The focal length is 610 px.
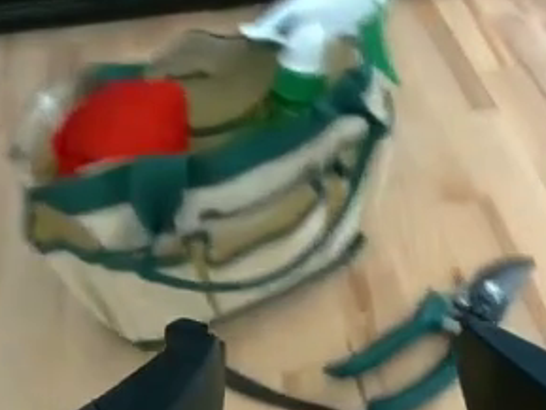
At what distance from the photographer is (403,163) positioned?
476 mm

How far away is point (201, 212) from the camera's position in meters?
0.274

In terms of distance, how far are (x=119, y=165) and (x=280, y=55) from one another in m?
0.094

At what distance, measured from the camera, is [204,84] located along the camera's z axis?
0.326 meters

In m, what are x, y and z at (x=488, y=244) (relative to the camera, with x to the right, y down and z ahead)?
(0.149, 0.027, 0.419)

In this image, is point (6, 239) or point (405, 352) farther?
point (6, 239)

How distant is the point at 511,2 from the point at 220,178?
1.590 ft

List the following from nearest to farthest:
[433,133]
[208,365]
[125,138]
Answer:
[208,365] < [125,138] < [433,133]

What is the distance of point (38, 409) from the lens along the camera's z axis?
1.161 ft

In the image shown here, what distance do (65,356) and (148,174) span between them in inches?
6.71

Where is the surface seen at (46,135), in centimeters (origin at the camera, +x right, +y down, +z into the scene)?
(-10.9, -3.3, 30.4)

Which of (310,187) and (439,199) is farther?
(439,199)

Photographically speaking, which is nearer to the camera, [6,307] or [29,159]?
[29,159]

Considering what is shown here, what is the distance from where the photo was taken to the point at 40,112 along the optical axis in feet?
1.011

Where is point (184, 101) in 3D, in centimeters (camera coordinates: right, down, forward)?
(-4.4, -5.2, 31.6)

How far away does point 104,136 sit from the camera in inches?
11.56

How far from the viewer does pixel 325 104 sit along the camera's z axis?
0.294 metres

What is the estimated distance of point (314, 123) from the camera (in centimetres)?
28.7

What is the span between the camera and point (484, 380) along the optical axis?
0.303ft

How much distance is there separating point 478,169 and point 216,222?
0.869ft

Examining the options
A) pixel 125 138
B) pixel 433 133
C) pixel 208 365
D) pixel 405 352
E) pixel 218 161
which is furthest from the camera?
pixel 433 133

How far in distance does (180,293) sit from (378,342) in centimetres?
12.6

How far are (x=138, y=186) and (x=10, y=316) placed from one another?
0.623 feet
